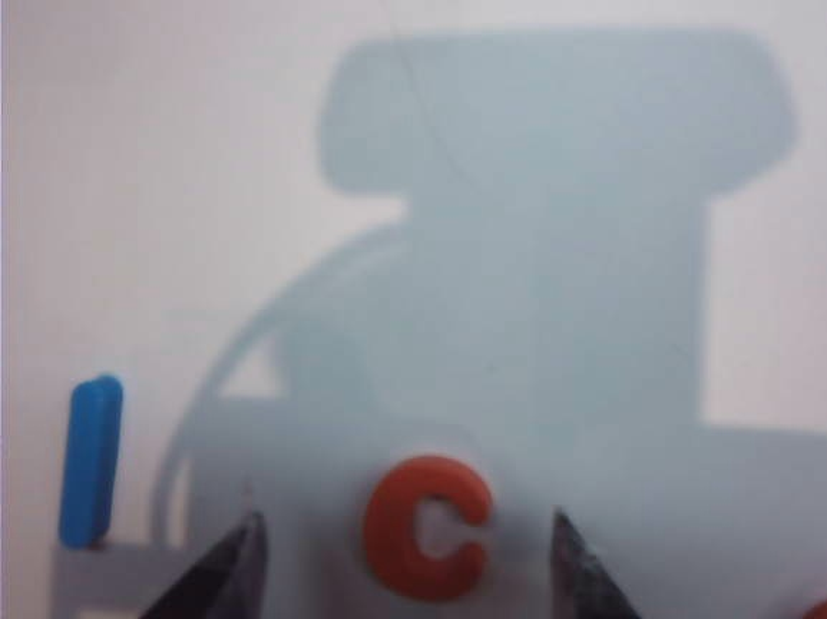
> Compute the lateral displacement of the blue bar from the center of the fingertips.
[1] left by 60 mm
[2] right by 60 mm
[1]
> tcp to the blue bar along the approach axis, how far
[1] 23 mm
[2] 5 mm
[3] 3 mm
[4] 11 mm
[1]
